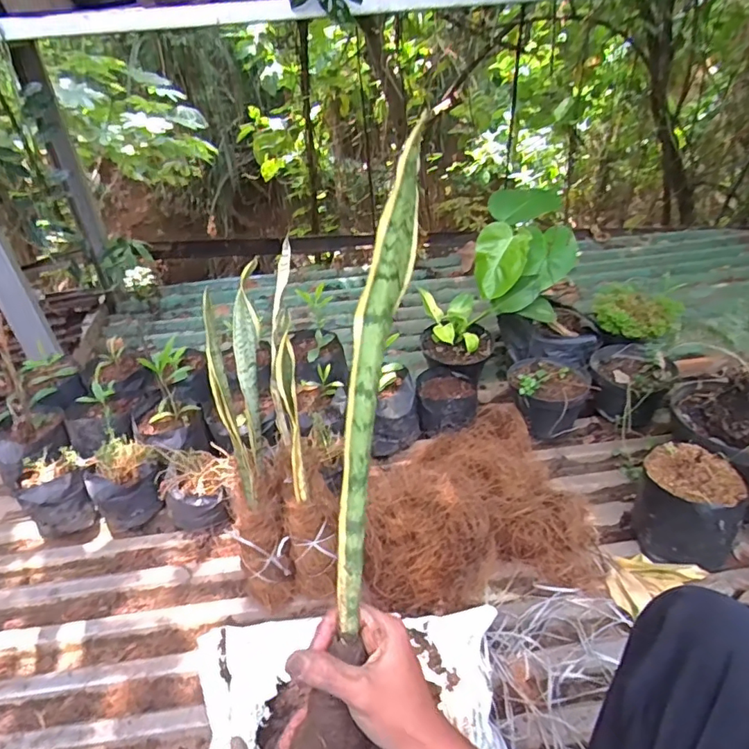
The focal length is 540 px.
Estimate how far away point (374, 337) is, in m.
0.39
